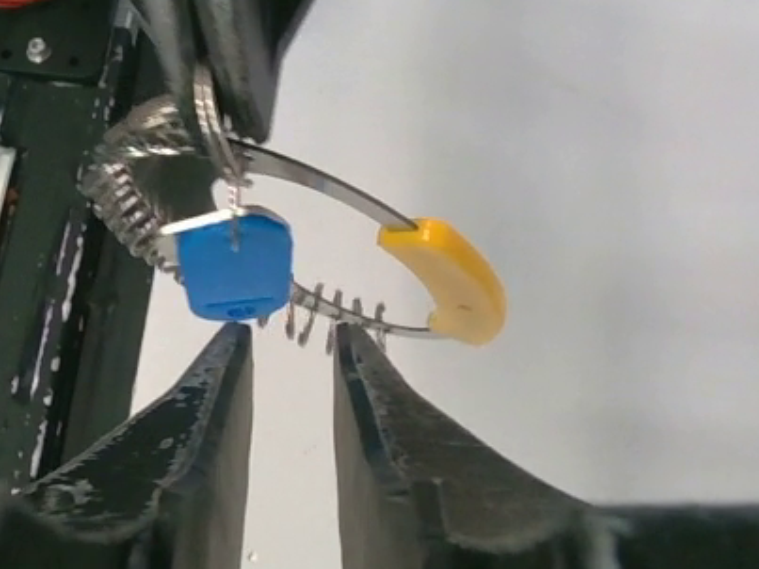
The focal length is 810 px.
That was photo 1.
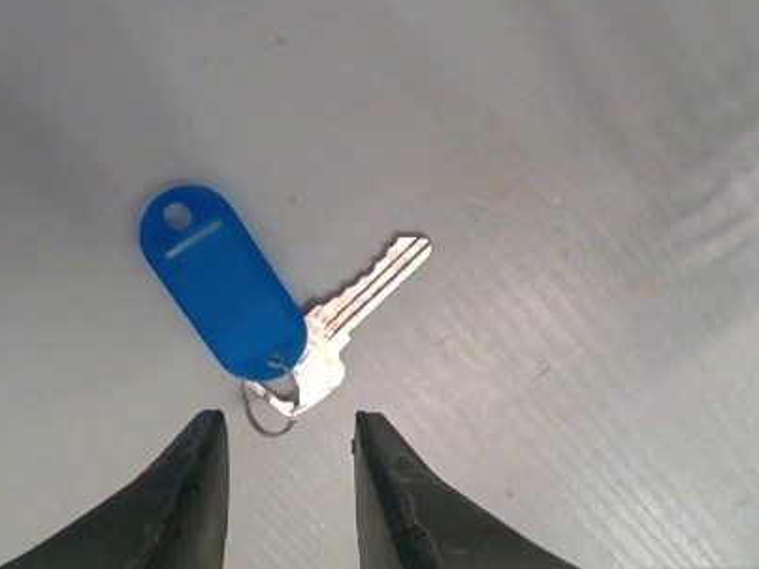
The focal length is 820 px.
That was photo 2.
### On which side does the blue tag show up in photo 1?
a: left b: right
a: left

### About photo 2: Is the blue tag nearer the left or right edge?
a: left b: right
a: left

